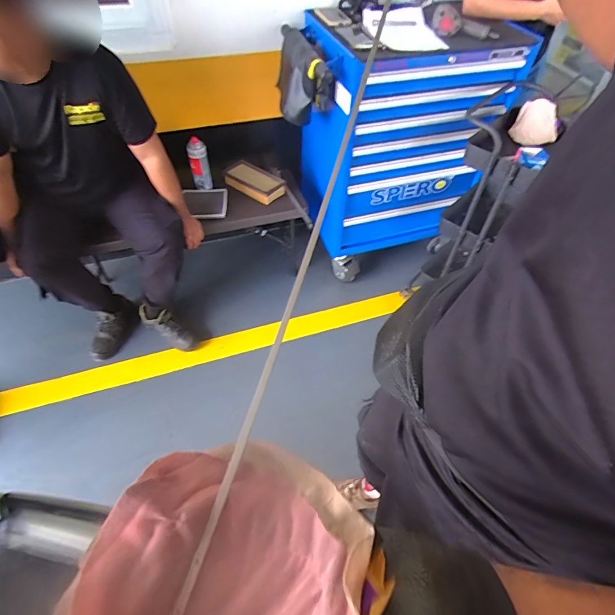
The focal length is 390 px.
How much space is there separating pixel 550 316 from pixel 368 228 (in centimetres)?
143.1

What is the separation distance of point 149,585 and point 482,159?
4.493 feet

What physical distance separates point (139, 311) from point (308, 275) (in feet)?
2.372

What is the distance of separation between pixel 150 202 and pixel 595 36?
4.396ft

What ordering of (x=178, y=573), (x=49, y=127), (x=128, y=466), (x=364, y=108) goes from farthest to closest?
(x=128, y=466)
(x=364, y=108)
(x=49, y=127)
(x=178, y=573)

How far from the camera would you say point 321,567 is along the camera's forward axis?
19.8cm

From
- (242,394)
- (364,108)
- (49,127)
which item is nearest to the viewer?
(49,127)

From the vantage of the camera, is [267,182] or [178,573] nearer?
[178,573]

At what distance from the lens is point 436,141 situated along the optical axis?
1419 millimetres

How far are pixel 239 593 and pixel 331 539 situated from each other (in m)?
0.054

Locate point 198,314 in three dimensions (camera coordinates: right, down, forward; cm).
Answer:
(-47.1, 3.1, 168.9)

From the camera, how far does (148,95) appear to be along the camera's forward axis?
3.793 feet

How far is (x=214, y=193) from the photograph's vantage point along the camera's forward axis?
61.58 inches

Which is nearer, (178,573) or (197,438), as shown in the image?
(178,573)

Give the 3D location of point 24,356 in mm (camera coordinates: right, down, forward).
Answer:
(-1120, 195, 1543)

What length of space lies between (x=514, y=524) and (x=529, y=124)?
1.439m

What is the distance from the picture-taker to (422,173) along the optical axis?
153.2 cm

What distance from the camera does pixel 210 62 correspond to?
1279 mm

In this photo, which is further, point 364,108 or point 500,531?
point 364,108

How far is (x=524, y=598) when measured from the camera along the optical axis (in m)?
0.205

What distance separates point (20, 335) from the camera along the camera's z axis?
5.045 ft

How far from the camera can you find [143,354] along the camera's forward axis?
5.002 ft

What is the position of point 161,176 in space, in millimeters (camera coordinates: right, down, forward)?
(-501, -449, 1340)
